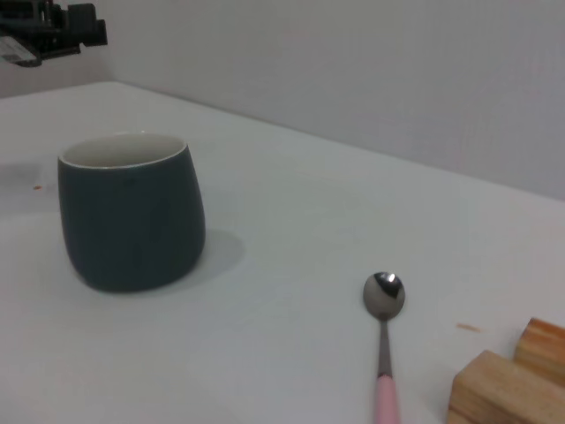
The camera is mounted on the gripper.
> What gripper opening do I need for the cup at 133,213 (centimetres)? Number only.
9.0
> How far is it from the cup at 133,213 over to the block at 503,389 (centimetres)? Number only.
22.3
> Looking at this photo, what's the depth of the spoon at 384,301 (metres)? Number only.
0.321
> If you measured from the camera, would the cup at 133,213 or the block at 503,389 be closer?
block
